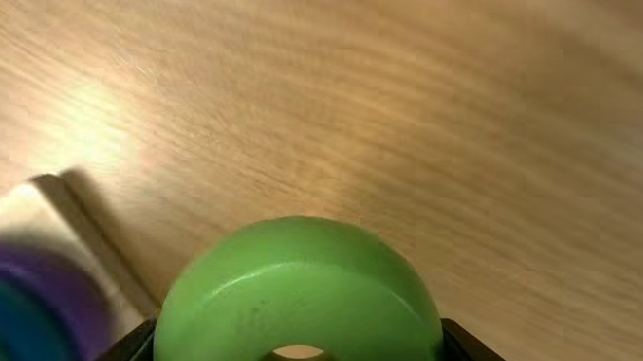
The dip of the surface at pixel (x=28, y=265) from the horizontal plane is 89°.
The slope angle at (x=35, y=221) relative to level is 5°.
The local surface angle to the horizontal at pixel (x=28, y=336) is 81°.
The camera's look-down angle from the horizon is 82°.
